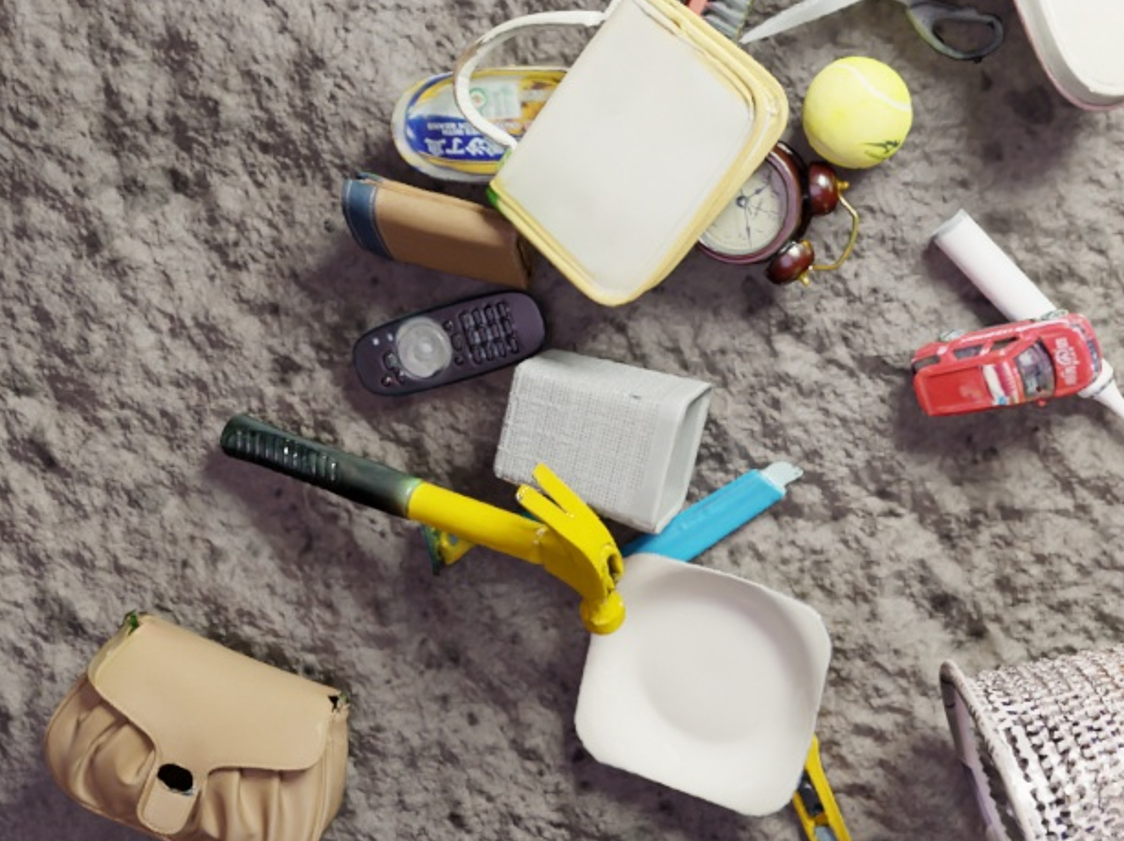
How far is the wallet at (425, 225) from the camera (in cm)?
106.5
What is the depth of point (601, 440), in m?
1.03
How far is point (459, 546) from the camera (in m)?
1.12
